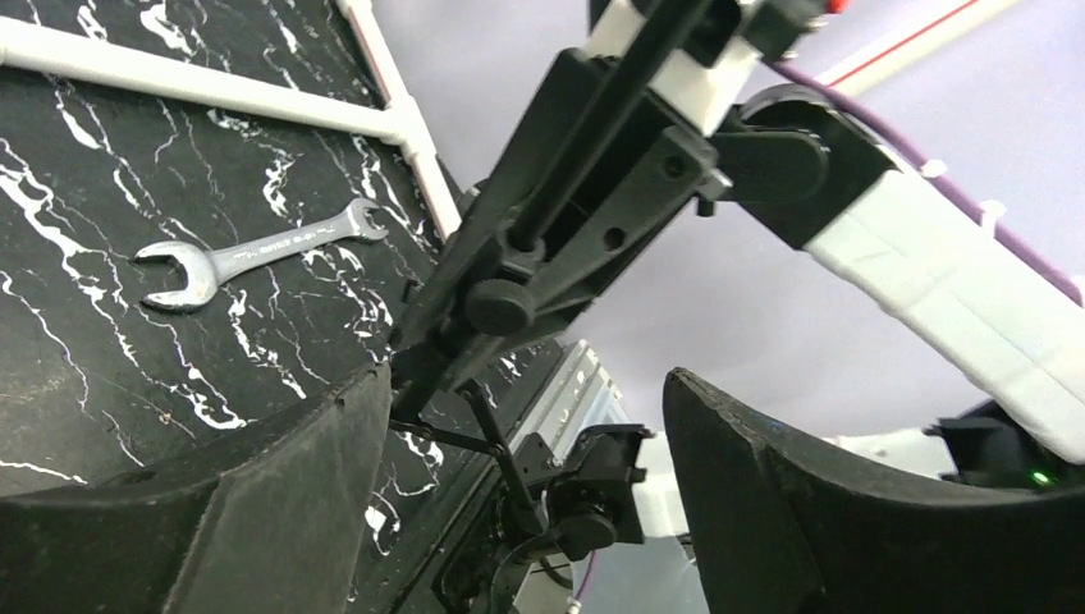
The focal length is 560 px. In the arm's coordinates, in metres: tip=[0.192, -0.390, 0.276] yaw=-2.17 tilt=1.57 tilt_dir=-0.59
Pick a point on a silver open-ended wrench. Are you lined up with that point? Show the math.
Silver open-ended wrench: pixel (213, 267)
Going straight down, the gripper lands at: (135, 558)
Offset right in the image: about -0.033 m (as if seen from straight overhead; perspective puts the point's pixel right of the landing spot)
Offset up in the image: about 0.174 m
Image right, in the arm's axes = (cos(yaw), sin(yaw)) = (cos(-2.17), sin(-2.17)) = (-0.564, -0.826)
Image up, in the arm's axes = (-sin(yaw), cos(yaw)) = (0.826, -0.564)
Move = offset right * image right + offset up * image up = -0.033 * (-0.564, -0.826) + 0.174 * (0.826, -0.564) = (0.162, -0.071) m
Goal = tip + move = (0.192, -0.390) + (0.162, -0.071) = (0.354, -0.461) m
Length of the move = sqrt(0.162^2 + (-0.071)^2) = 0.177 m
Lined up (within 0.02 m)? 0.177 >= 0.02, so no
